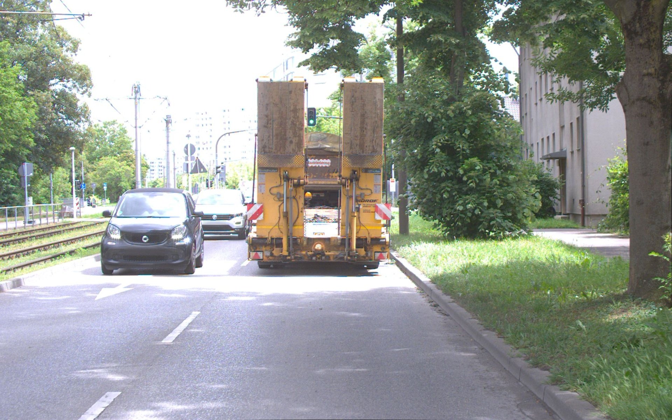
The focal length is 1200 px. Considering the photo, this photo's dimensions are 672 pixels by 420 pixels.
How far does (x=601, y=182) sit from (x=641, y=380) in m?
30.2

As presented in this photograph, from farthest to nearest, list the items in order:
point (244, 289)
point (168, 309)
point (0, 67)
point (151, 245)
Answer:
point (0, 67) → point (151, 245) → point (244, 289) → point (168, 309)

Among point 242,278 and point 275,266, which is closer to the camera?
point 242,278

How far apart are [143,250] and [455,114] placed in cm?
1078

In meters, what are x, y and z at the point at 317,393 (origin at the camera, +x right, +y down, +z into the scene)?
(-0.12, 1.43, 9.22)

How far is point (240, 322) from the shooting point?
14027mm

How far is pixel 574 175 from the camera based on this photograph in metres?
45.1

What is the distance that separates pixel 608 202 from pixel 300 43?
42.9 ft

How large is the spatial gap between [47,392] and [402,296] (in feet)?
28.6

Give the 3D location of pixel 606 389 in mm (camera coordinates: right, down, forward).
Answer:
(1782, 1192, 7847)

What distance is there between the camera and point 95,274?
69.0ft

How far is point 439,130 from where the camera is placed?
97.4 feet

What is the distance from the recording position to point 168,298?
16918mm

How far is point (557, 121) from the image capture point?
50.5 m

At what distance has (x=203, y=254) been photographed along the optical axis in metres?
21.8

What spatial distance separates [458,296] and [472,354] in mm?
4559

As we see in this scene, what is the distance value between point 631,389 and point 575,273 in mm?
9436

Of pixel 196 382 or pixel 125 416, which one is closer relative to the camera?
pixel 125 416

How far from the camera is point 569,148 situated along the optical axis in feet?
149

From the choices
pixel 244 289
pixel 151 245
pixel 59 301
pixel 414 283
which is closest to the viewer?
pixel 59 301

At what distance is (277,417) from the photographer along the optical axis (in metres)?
8.19

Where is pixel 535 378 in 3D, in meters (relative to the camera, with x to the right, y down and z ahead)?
(1.57, 1.34, 9.33)

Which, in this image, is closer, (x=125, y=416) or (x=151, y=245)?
(x=125, y=416)
